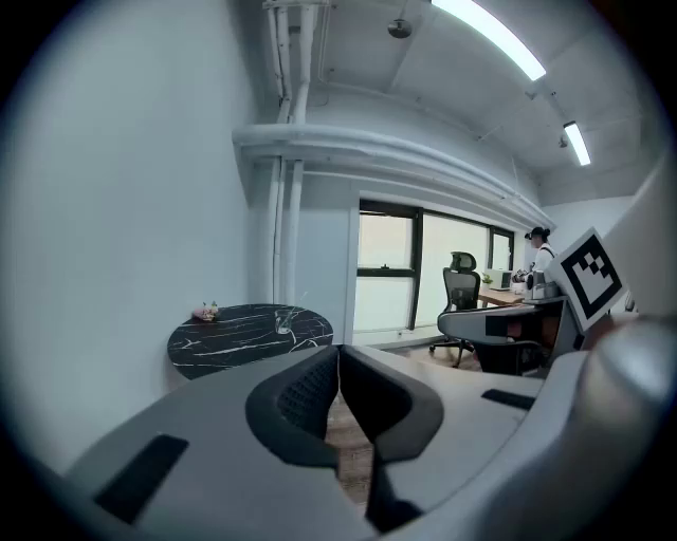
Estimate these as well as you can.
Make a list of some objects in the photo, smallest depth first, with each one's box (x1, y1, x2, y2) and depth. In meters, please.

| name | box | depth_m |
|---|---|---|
| clear glass cup | [275, 309, 293, 335] | 0.721 |
| pink plush toy | [193, 301, 218, 321] | 0.761 |
| black office chair | [429, 251, 480, 367] | 1.432 |

